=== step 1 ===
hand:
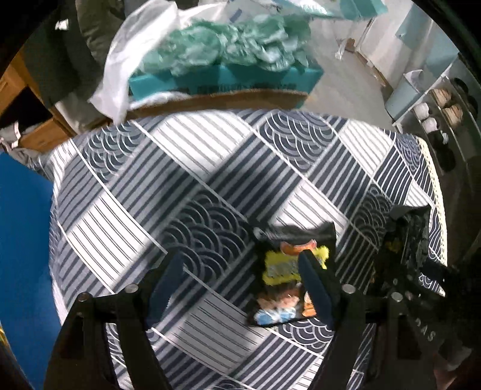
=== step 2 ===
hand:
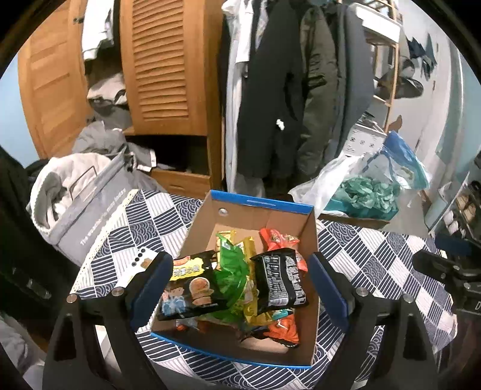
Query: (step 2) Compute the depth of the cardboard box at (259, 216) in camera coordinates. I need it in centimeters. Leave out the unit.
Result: 41.1
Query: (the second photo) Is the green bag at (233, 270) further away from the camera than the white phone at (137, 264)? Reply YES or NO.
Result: NO.
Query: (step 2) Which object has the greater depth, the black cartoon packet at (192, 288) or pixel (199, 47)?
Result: pixel (199, 47)
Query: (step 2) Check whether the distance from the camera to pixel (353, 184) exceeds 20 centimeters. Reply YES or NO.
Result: YES.
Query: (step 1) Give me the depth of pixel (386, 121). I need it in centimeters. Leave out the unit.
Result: 74.3
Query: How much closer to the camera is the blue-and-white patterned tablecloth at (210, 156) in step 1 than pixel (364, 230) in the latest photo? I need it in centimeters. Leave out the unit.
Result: 24.9
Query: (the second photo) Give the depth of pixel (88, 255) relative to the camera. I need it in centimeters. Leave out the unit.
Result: 35.3
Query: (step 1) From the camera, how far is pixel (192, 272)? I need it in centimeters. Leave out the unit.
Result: 15.6
